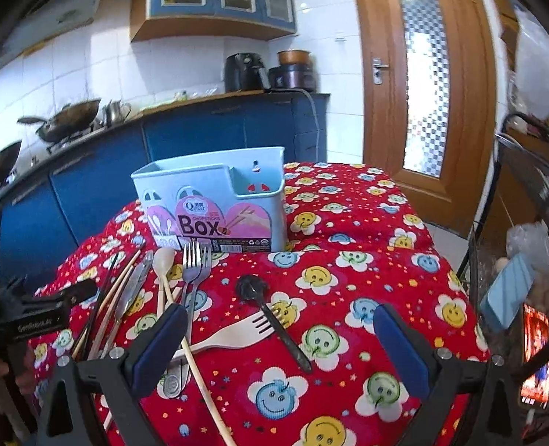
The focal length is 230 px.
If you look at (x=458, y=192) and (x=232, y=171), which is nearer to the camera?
(x=232, y=171)

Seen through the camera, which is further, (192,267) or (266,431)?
(192,267)

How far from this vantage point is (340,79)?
1.287 meters

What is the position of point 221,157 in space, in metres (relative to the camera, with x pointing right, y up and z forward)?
(-0.068, 0.085, 0.277)

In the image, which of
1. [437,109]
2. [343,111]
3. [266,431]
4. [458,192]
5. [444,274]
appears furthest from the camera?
[343,111]

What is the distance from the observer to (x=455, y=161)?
100.5cm

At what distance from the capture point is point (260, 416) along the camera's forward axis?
0.105 metres

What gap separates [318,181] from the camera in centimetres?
43.2

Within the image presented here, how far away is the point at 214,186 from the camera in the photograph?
22.8cm

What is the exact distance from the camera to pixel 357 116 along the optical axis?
4.424 ft

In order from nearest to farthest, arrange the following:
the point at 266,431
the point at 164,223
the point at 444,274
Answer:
the point at 266,431 < the point at 444,274 < the point at 164,223

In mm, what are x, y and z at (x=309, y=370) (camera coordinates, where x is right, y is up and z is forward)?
(24, -102, 131)

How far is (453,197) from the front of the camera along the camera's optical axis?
3.597ft

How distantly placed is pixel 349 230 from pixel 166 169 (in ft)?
0.896

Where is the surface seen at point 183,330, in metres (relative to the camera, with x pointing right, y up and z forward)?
(-0.046, -0.052, 0.096)

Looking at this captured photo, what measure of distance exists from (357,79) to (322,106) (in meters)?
0.331

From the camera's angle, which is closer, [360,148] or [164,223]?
[164,223]

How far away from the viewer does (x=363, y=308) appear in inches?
6.79

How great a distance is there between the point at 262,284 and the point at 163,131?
2.559ft

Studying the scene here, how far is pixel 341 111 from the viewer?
1.408 metres

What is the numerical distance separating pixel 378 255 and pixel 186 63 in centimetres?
152.1

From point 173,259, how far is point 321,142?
151.9 cm

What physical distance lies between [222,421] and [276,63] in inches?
79.53
